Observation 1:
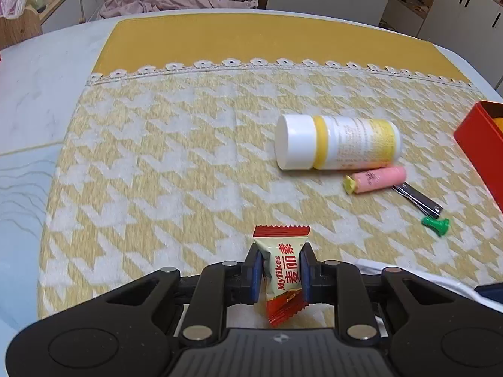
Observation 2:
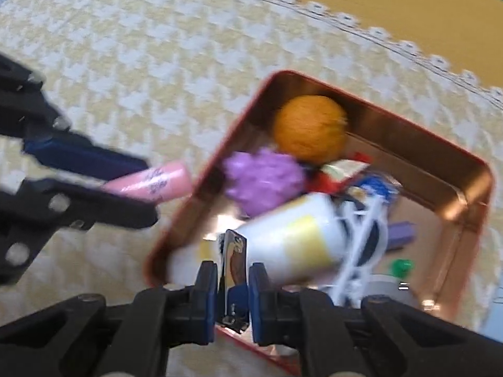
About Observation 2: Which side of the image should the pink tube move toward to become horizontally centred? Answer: Right
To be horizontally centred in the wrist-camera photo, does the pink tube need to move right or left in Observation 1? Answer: Left
